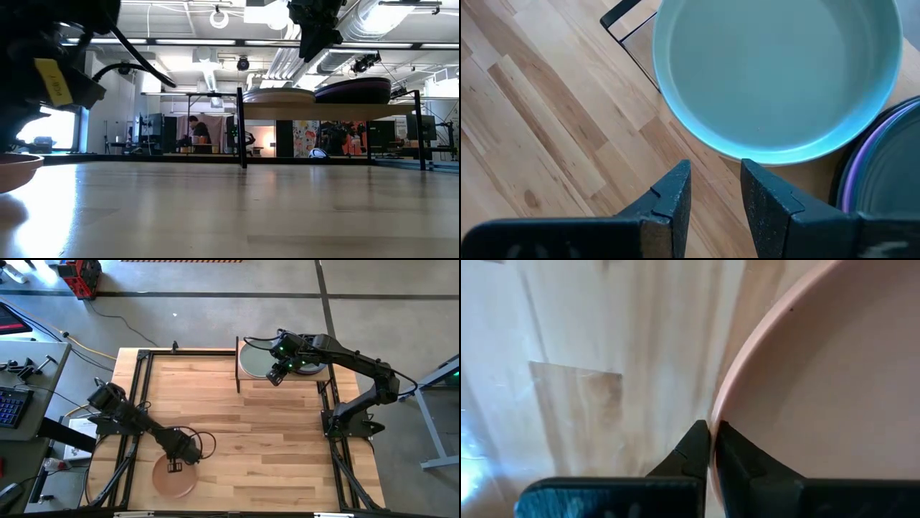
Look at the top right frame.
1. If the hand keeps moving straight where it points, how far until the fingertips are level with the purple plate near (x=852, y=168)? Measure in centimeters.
4.7 cm
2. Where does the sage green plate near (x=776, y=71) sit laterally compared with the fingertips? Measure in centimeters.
Right 5.6 cm
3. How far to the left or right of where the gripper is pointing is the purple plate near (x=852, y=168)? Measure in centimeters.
Right 10.1 cm
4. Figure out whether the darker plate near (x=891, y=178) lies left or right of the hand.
Right
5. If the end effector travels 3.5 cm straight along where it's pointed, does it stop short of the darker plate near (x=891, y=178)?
Yes
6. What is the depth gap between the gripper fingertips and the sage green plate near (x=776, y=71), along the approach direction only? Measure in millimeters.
97 mm
